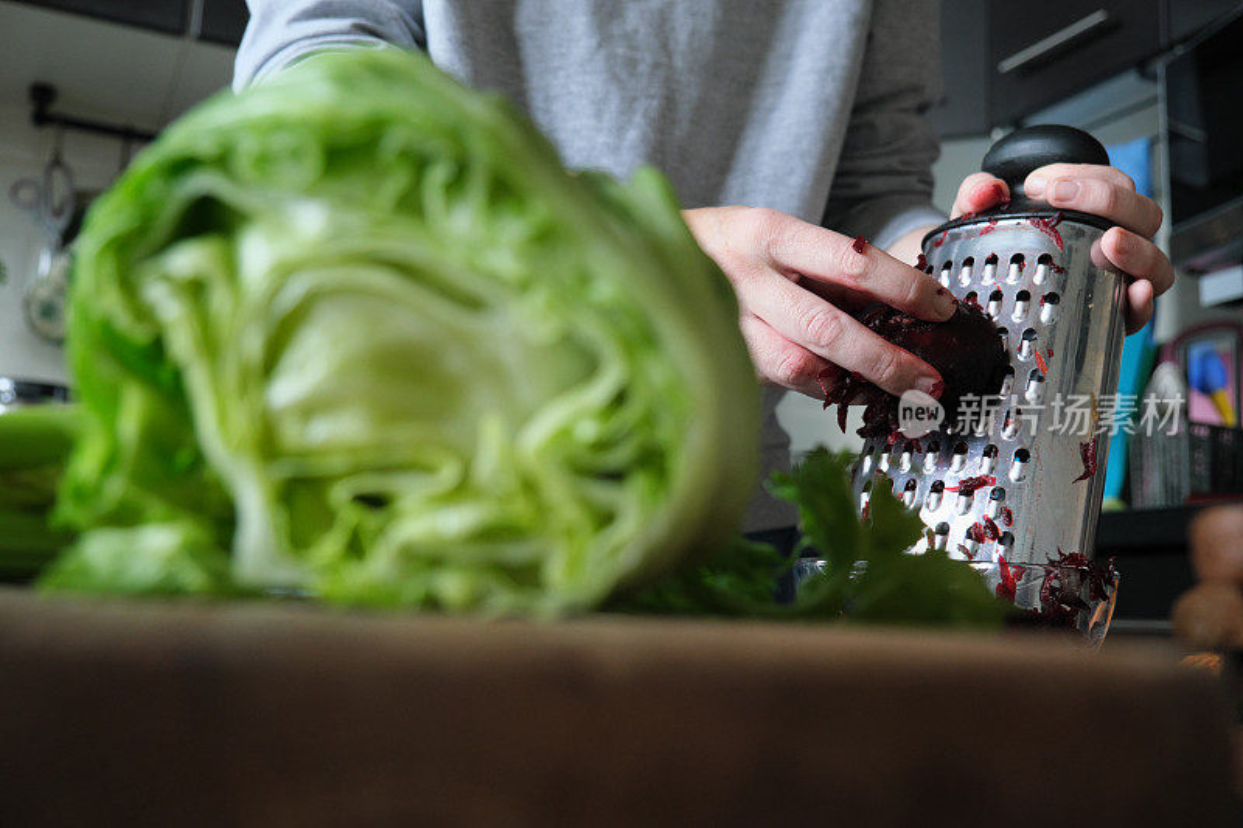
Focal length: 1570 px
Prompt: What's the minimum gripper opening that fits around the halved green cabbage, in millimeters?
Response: ~166 mm

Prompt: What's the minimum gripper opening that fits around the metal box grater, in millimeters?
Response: ~104 mm

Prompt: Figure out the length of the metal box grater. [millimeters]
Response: ~205 mm

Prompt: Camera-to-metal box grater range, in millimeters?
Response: ~681 mm

